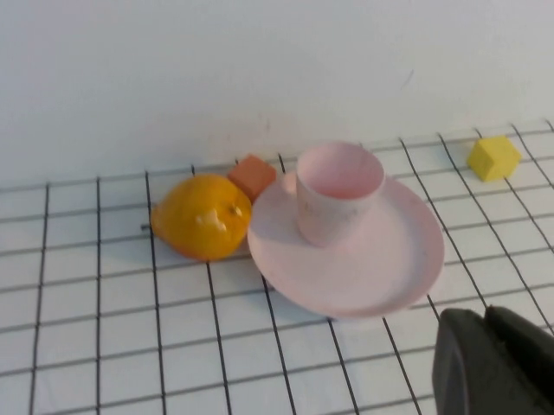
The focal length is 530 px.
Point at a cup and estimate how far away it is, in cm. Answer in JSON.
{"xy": [339, 176], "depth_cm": 51.0}
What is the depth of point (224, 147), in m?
0.579
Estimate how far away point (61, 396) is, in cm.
41.3
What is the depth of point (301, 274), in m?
0.503
